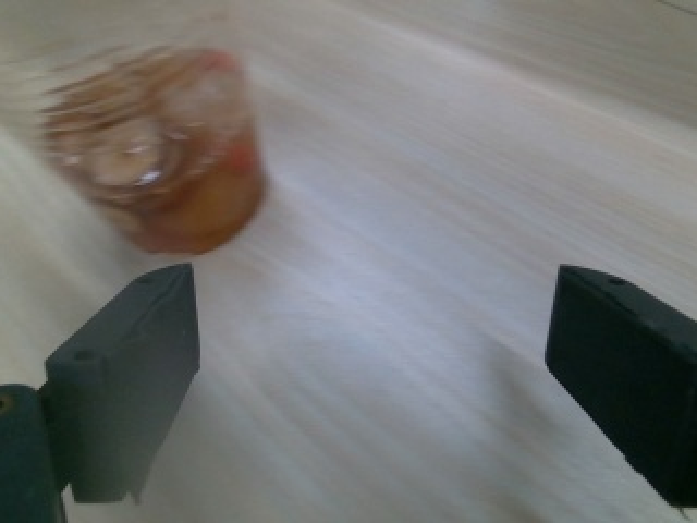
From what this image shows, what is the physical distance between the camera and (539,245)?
139 mm

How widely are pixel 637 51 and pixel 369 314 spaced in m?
0.138

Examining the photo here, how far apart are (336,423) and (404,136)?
95mm

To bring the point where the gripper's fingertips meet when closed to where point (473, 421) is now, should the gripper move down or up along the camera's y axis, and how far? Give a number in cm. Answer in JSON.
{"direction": "down", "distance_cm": 3.3}

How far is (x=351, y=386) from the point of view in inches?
4.83

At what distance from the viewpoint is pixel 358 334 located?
129 mm

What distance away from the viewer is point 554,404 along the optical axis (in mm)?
119

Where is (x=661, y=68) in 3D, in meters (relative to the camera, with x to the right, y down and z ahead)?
(0.109, -0.067, 0.167)

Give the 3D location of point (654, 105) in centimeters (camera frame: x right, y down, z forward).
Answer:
(10.2, -5.2, 16.0)

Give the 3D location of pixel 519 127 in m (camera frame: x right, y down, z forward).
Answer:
(0.056, -0.044, 0.158)

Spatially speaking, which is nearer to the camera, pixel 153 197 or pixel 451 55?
pixel 153 197

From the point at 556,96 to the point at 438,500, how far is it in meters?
0.133

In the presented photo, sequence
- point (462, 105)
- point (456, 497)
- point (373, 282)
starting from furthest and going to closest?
point (462, 105)
point (373, 282)
point (456, 497)

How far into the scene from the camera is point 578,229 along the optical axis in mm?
141

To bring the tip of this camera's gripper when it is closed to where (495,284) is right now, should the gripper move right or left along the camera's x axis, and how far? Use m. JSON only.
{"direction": "right", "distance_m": 0.037}

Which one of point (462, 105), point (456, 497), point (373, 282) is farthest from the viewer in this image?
point (462, 105)

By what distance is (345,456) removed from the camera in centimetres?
11.5

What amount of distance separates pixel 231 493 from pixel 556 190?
0.410 ft

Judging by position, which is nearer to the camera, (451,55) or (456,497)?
(456,497)

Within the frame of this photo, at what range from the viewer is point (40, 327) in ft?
0.436

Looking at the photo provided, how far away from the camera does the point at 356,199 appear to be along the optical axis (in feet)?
0.489

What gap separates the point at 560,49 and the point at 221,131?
0.424 feet

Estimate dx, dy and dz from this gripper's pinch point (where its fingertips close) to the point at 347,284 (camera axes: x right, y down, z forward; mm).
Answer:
(-5, 0, 23)

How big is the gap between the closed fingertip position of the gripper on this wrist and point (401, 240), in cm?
3.4

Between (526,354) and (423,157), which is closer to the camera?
(526,354)

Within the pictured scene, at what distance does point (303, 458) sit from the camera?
115mm

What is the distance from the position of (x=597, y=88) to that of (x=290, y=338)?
13.4 centimetres
